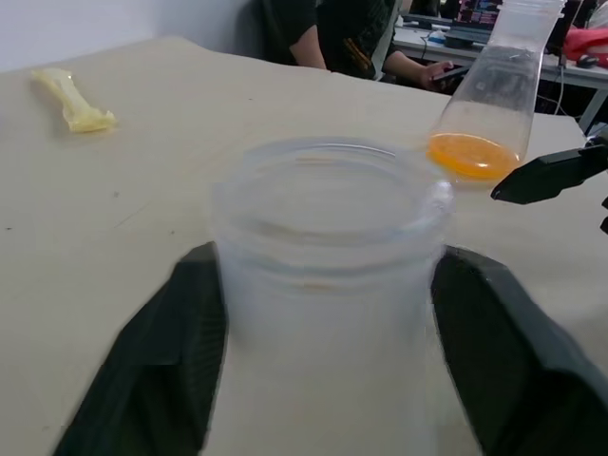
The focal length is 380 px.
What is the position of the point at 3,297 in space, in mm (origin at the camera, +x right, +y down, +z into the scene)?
(-169, 39, 207)

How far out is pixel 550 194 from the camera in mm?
225

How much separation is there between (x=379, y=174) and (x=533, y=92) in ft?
1.00

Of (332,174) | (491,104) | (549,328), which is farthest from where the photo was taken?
(491,104)

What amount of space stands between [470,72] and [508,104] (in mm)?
51

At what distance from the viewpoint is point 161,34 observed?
2.566ft

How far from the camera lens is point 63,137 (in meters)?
0.39

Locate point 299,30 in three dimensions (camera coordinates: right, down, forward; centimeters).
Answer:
(-0.9, -50.0, 93.0)

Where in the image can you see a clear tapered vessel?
[493,85]

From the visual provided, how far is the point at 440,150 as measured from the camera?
38.0 centimetres

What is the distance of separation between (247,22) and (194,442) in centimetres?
109.6

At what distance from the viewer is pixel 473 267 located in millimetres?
75

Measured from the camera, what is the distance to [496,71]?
33.1 centimetres

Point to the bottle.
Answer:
(323, 257)

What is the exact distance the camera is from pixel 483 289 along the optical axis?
71 millimetres

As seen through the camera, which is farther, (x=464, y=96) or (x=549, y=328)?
(x=464, y=96)

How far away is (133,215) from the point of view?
0.951ft

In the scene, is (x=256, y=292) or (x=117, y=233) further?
(x=117, y=233)

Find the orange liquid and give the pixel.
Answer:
(472, 154)

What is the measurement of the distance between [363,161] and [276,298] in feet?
0.16
